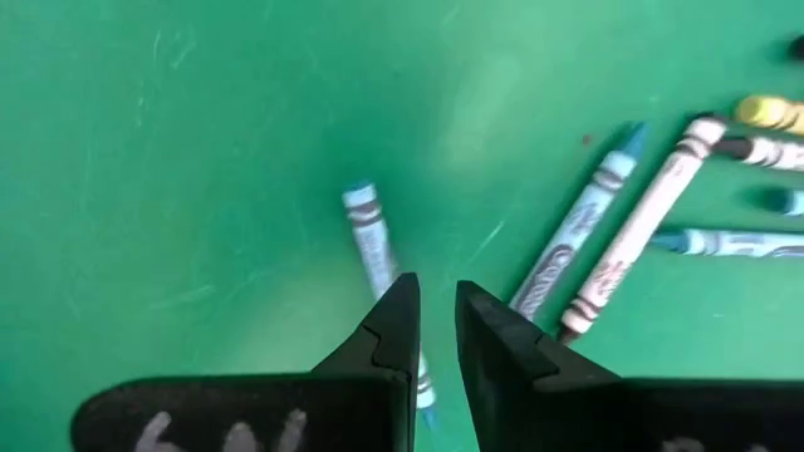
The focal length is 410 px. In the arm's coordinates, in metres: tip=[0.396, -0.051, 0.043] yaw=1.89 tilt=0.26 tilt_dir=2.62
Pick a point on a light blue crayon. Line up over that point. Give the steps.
Light blue crayon: at (372, 239)
Going straight down, the gripper lands at: (431, 278)
Offset right in the image ≈ -0.017 m
Offset up in the image ≈ 0.014 m
Image right, in the arm's axes = (cos(yaw), sin(yaw)) = (cos(1.89), sin(1.89)) = (-0.314, 0.949)
Image up, in the arm's axes = (-sin(yaw), cos(yaw)) = (-0.949, -0.314)
Move = offset right · image right + offset up · image up = -0.017 · (-0.314, 0.949) + 0.014 · (-0.949, -0.314) = (-0.008, -0.021) m
Goal = tip + move = (0.396, -0.051) + (-0.008, -0.021) = (0.388, -0.072) m
Length of the move = √((-0.008)² + (-0.021)²) = 0.022 m
Lined up already (within 0.02 m)? 0.022 ≥ 0.02, so no
